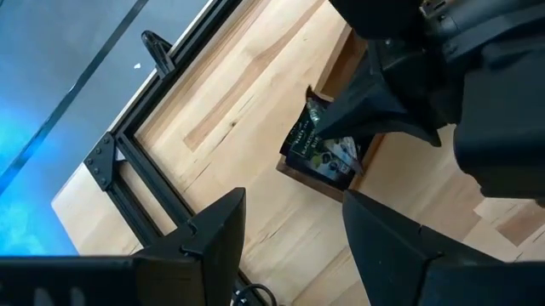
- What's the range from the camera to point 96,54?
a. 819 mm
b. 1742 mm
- b
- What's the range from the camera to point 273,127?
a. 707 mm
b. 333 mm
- b
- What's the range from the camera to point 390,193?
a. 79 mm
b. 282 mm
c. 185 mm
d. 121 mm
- b
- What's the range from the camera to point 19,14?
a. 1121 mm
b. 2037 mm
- b
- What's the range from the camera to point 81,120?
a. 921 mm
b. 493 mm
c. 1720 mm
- c
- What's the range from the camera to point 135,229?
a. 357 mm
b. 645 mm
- a
